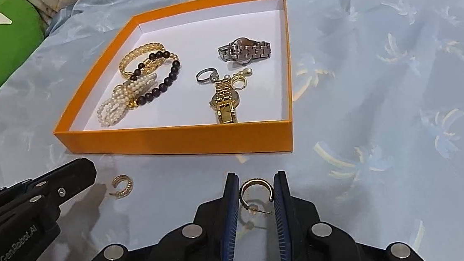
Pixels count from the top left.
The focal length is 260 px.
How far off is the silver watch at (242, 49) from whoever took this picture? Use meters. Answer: About 0.224 m.
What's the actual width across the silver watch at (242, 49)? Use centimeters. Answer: About 2.5 cm.
